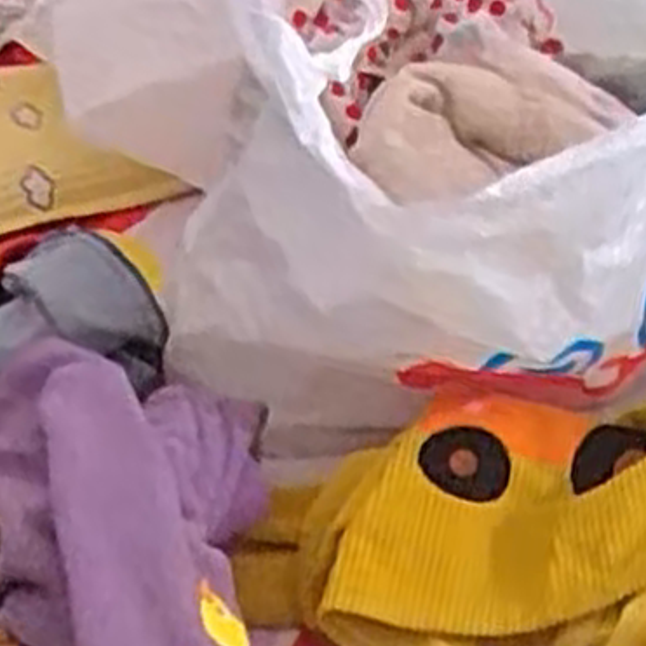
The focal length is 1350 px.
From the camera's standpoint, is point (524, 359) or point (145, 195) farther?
point (145, 195)

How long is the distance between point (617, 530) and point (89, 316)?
1.052 ft

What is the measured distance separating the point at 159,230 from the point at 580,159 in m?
0.531

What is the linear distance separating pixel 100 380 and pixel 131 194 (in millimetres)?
400

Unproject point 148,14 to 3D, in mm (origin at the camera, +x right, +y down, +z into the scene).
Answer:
(-126, -223, 981)

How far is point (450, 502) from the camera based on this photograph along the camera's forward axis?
602mm

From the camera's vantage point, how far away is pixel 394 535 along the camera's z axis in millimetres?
584

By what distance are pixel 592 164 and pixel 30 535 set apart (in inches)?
10.56

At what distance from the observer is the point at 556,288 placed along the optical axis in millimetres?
561

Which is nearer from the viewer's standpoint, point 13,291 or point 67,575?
point 67,575

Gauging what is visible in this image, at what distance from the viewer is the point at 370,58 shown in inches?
30.85

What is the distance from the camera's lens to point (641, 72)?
2.620ft

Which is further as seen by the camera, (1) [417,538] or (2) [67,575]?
(1) [417,538]

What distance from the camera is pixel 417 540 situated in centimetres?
58.4

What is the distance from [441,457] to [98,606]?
0.588ft

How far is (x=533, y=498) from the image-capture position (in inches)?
23.74

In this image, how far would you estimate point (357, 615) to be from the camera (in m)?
0.573

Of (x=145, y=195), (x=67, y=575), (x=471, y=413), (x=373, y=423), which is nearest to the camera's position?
(x=67, y=575)

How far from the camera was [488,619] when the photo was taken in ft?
1.834

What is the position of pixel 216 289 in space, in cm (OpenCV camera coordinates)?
(-5.6, -1.8, 71.8)

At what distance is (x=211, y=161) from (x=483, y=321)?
425mm

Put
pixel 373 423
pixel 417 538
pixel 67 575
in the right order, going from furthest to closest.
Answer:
1. pixel 373 423
2. pixel 417 538
3. pixel 67 575

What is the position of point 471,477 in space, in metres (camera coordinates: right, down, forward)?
(0.067, 0.070, 0.613)
